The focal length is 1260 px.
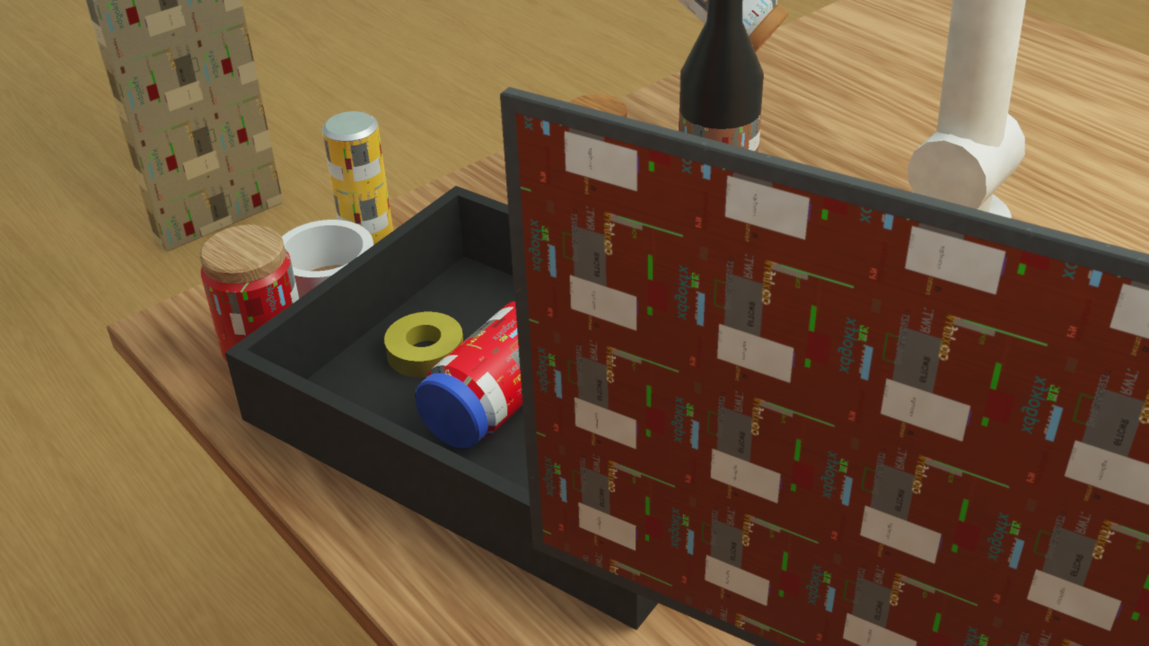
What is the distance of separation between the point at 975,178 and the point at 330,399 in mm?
615

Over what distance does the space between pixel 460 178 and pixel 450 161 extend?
139.5 centimetres

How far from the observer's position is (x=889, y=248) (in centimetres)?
54.8

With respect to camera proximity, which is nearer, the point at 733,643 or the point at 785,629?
the point at 785,629

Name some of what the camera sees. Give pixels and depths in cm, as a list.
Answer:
- jar (474, 384): 99.8 cm

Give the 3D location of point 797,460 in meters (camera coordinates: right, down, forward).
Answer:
(0.115, 0.071, 0.650)

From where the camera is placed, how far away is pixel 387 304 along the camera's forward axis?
1.171 meters

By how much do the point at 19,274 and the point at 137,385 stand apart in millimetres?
470

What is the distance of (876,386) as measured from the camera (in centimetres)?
59.5

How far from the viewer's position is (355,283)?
3.677ft

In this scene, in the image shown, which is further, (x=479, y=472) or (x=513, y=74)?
(x=513, y=74)

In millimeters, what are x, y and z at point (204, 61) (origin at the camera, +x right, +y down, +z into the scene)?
(-694, -490, 2356)

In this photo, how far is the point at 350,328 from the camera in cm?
113.7

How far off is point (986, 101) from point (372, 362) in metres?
0.599

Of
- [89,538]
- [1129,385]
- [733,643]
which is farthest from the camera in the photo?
[89,538]

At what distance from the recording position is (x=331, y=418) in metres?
0.984

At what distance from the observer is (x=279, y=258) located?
3.526ft

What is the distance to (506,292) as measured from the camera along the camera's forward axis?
47.26 inches
